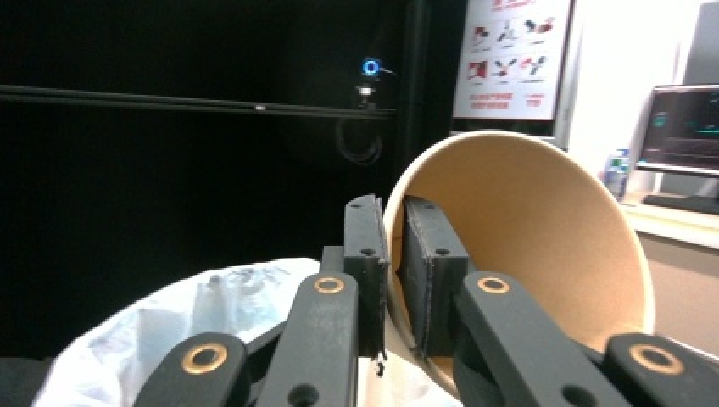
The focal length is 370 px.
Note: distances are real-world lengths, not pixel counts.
| Euclidean distance point [197, 56] to point [640, 26] | 1.58 meters |
| point [479, 24] behind point [197, 56] (depth) | 0.43 meters |
| extra depth of point [511, 19] over point [170, 46] | 0.35 meters |
| depth at point [640, 26] | 1.33 meters |
